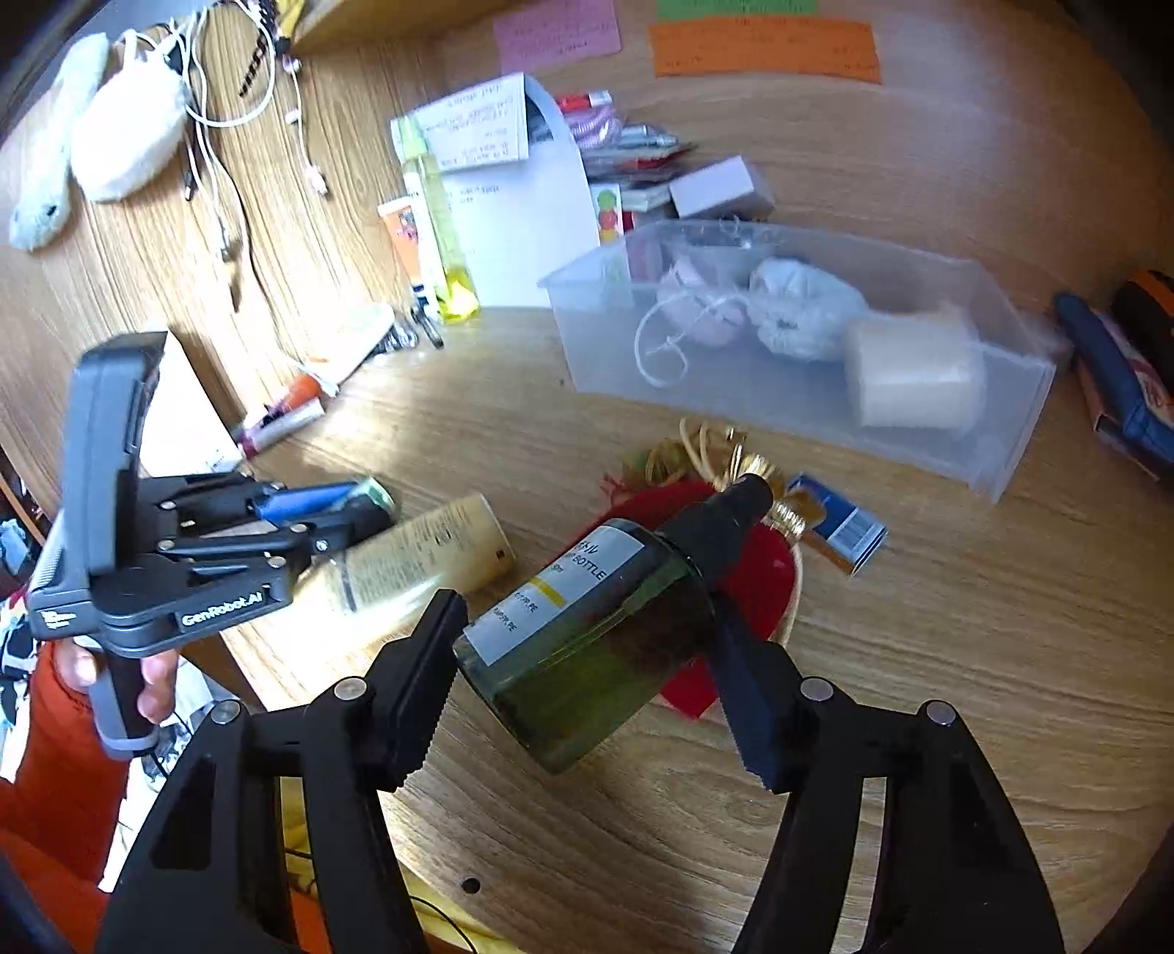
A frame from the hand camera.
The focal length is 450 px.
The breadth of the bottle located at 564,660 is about 37 millimeters.
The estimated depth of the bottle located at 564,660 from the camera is 84 millimeters.
